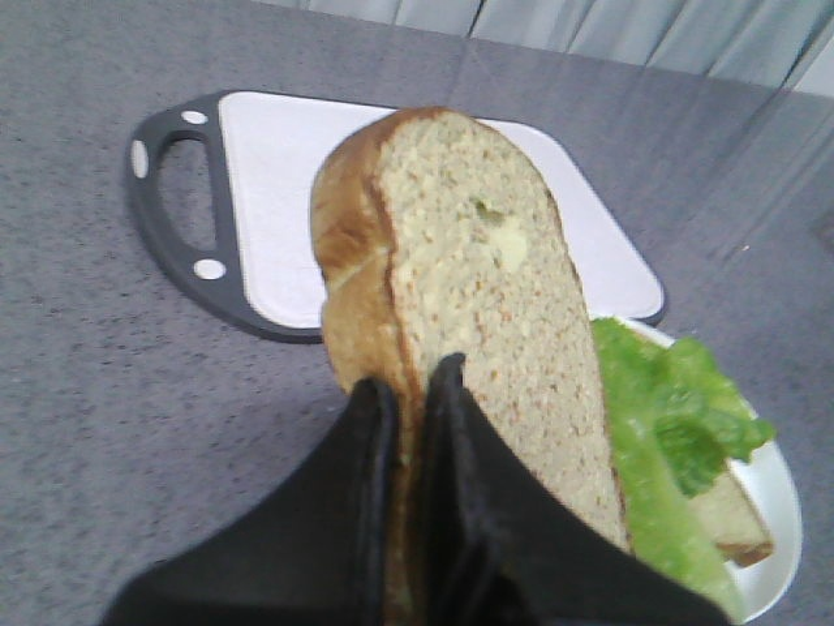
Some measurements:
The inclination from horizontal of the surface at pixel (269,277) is 0 degrees.
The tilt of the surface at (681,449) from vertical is 60 degrees.
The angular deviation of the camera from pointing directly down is 47 degrees.
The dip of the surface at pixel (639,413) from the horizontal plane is 3 degrees.
